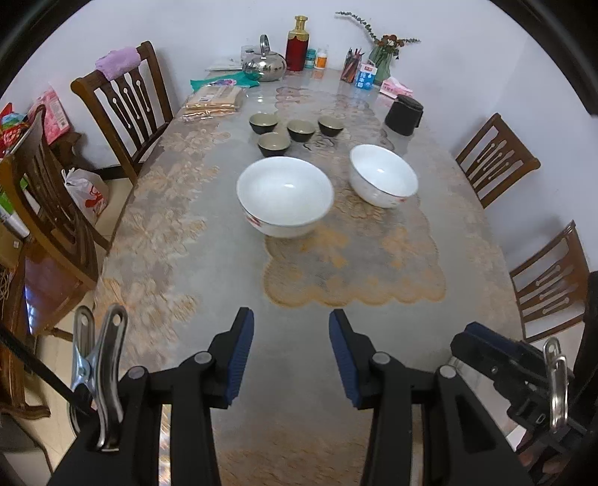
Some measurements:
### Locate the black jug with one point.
<404, 114>

